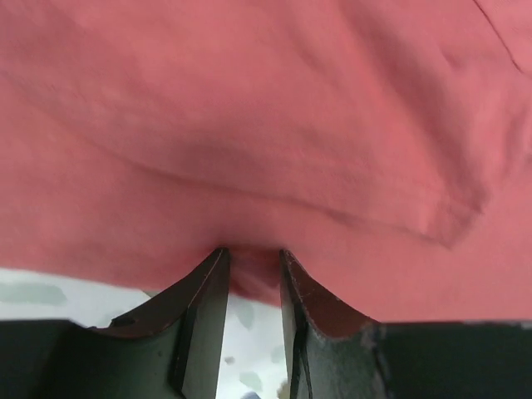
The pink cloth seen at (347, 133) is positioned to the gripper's right.
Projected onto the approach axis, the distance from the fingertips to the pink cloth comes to 3.1 cm.
